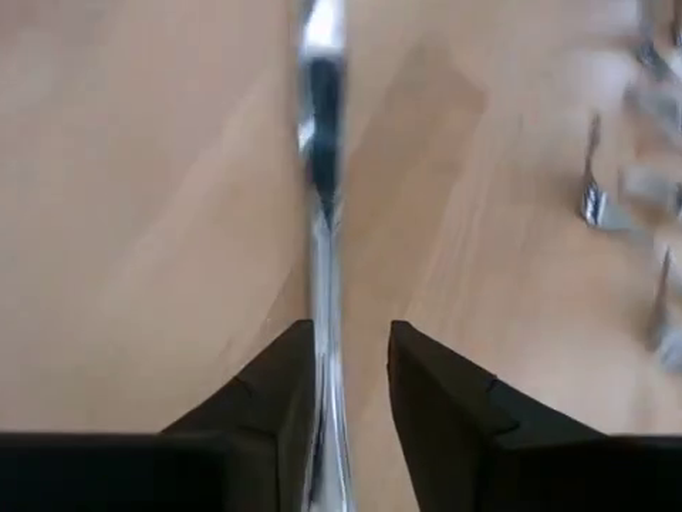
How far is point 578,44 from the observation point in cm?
28.2

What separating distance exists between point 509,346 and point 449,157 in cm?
8.5

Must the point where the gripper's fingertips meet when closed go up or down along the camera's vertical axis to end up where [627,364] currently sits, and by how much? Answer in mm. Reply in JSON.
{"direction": "down", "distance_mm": 34}

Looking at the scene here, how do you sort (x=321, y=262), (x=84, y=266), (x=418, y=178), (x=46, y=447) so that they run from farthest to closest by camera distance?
(x=418, y=178)
(x=321, y=262)
(x=84, y=266)
(x=46, y=447)

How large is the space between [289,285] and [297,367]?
0.253 feet

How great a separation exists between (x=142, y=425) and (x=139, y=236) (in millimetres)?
53

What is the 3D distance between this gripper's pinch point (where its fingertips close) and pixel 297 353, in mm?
29

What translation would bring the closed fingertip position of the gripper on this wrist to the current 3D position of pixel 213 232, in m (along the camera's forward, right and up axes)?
(0.034, -0.045, 0.028)

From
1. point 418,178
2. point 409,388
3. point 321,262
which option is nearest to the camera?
point 409,388

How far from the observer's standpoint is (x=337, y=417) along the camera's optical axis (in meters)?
0.149

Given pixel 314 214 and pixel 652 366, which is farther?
pixel 652 366

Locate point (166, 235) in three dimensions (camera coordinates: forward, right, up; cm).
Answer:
(13.7, -5.3, 0.6)

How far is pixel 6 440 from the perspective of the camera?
0.033 m

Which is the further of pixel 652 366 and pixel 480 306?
pixel 652 366

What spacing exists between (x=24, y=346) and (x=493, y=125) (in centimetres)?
20.9

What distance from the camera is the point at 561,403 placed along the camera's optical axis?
0.204 meters

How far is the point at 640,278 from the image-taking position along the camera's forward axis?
25.6cm

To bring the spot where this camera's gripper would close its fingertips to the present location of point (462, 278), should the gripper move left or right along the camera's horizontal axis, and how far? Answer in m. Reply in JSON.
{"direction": "right", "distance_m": 0.045}

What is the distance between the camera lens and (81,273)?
0.402 ft

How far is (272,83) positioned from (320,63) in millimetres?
25

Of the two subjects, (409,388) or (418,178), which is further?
(418,178)

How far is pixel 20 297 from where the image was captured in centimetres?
11.4

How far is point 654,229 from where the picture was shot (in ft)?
0.900

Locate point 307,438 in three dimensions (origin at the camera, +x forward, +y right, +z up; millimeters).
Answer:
(83, -6, -33)

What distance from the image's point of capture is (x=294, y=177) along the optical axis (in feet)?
0.537

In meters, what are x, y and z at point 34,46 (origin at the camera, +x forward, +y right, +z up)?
(0.130, -0.090, 0.062)
